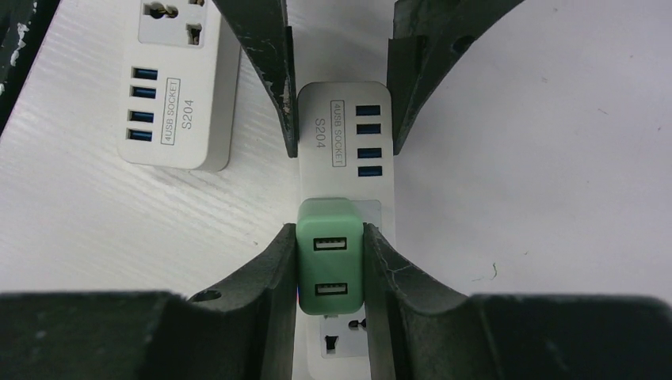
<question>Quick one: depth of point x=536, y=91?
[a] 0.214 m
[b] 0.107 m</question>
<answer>[a]</answer>
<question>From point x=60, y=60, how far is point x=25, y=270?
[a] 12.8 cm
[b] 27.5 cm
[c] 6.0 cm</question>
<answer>[a]</answer>
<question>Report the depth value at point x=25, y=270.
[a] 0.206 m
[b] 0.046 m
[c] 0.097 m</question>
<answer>[a]</answer>
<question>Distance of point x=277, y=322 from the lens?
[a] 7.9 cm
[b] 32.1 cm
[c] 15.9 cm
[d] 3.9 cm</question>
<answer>[a]</answer>
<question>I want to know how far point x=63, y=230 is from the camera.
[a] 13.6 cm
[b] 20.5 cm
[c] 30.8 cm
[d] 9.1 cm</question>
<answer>[b]</answer>
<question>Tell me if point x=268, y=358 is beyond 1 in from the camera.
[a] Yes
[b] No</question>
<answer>[a]</answer>
